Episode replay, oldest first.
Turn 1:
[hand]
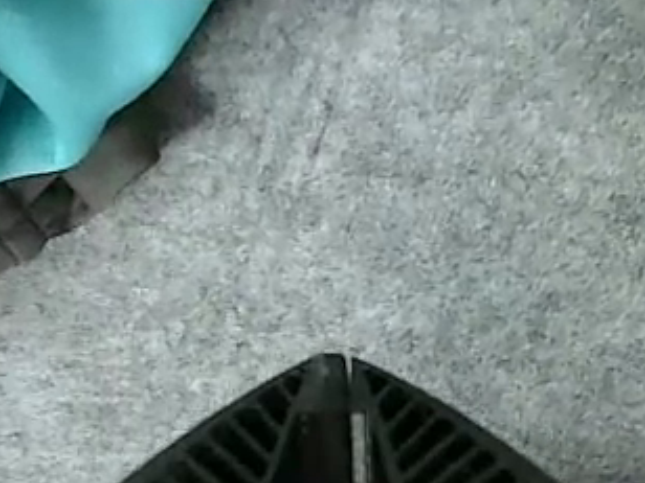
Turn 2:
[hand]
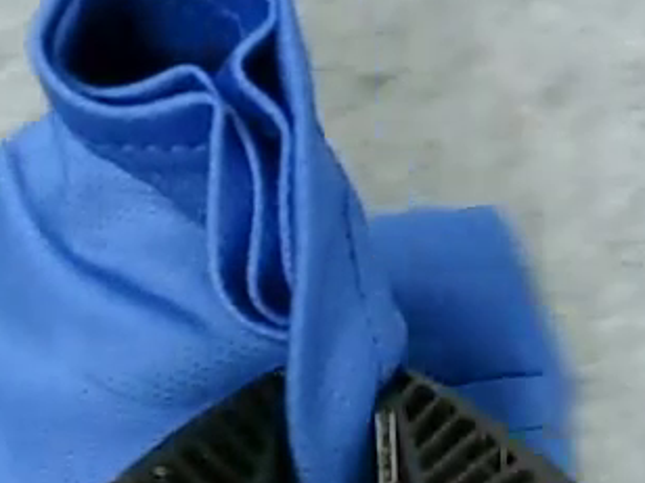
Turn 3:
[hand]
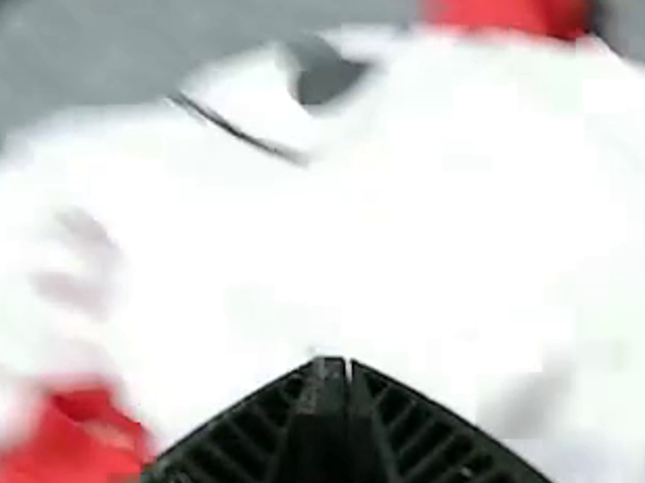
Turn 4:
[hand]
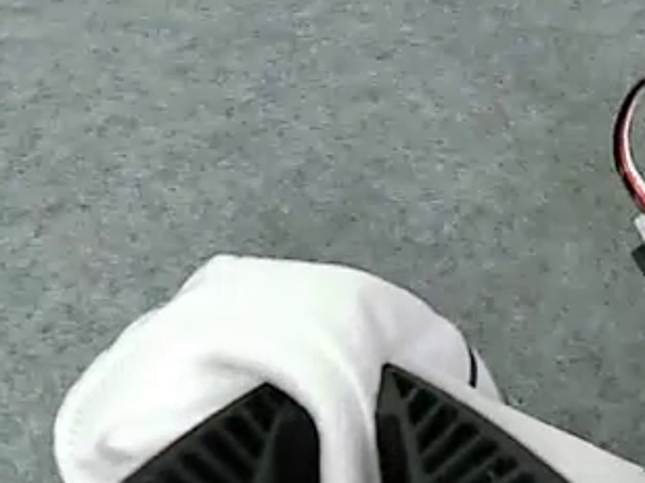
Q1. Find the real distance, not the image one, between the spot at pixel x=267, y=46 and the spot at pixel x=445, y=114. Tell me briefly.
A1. Looks like 11.3 centimeters.

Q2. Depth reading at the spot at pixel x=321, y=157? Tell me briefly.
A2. Roughly 51.1 centimeters from the viewpoint.

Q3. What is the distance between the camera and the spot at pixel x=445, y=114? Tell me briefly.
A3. It's 53.1 centimeters away.

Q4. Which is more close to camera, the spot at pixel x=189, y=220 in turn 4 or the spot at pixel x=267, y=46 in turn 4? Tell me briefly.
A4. It's the spot at pixel x=189, y=220 in turn 4.

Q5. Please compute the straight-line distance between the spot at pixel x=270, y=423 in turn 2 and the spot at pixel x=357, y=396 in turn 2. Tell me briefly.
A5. Close to 1.5 centimeters.

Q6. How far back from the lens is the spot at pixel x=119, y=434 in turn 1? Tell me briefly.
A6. It's 24.0 centimeters away.

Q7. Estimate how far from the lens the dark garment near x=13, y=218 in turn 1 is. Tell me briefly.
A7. Roughly 18.8 centimeters from the viewpoint.

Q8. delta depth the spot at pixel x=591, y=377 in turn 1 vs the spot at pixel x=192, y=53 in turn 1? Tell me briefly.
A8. I'd say 3.2 centimeters.

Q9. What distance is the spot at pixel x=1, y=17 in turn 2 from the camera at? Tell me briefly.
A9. That's 25.5 centimeters.

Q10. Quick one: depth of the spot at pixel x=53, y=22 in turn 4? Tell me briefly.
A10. About 56.5 centimeters.

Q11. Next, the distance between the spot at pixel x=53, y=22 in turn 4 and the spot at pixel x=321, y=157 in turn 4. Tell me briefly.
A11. My estimate is 18.4 centimeters.

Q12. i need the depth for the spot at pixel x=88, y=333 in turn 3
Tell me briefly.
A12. 32.7 centimeters from the camera.

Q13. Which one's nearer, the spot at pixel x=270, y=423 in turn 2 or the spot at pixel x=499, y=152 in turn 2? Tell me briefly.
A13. The spot at pixel x=270, y=423 in turn 2 is closer.

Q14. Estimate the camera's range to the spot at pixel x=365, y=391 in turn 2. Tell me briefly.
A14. 12.8 centimeters or so.

